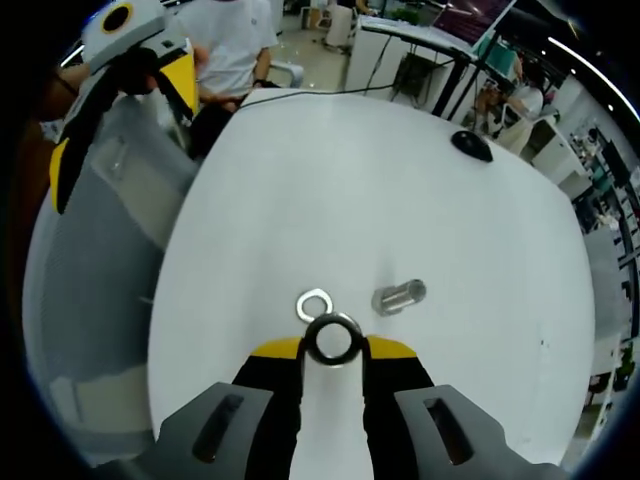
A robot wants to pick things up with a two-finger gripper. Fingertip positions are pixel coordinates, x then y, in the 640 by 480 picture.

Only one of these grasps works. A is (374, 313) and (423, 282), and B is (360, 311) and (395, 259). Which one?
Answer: A

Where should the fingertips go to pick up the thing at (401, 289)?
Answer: [[371, 276], [424, 316]]

